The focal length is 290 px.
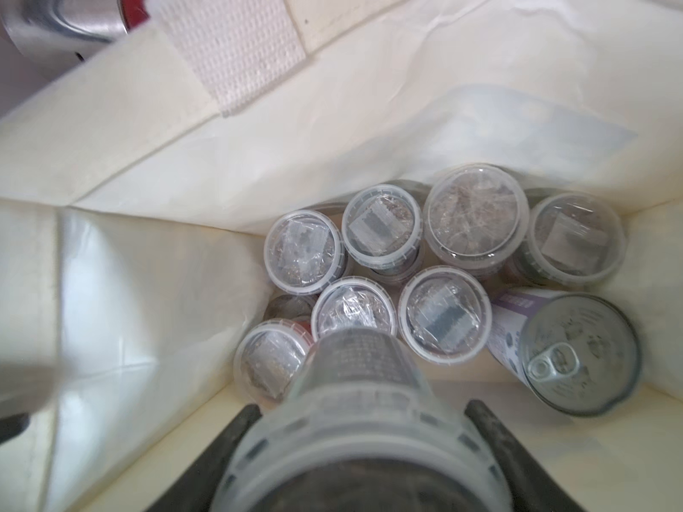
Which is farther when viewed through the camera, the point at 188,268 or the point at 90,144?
the point at 188,268

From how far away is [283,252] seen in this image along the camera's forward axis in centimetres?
25.3

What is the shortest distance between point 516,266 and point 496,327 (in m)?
0.052

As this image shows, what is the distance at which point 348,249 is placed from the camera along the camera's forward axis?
24.2cm

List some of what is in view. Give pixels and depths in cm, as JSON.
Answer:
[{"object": "tin can", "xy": [576, 354], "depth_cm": 17.5}]

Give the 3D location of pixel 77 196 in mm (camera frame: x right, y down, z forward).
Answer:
(-100, -21, 117)

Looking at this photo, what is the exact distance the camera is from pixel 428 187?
0.255m

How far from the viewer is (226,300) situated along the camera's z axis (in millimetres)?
219

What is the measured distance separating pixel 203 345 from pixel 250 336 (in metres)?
0.042

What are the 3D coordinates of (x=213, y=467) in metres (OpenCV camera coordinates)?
(-0.030, 0.046, 0.070)

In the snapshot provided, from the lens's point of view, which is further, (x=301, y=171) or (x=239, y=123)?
(x=301, y=171)

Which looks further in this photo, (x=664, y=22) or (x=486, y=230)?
(x=486, y=230)

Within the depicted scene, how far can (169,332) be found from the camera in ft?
0.553

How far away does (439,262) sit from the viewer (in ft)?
0.781

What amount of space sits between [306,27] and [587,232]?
23.4cm

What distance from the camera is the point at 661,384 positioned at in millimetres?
160

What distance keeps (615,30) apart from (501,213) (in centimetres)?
12.1

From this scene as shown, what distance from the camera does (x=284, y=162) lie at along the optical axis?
171 mm
